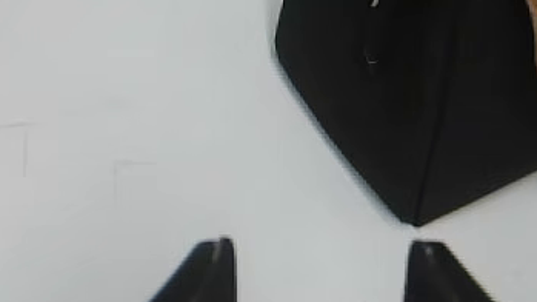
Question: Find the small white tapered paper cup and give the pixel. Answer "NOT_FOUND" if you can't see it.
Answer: NOT_FOUND

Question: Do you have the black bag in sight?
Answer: Yes.

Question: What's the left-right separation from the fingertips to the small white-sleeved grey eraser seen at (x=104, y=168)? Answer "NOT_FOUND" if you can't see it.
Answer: NOT_FOUND

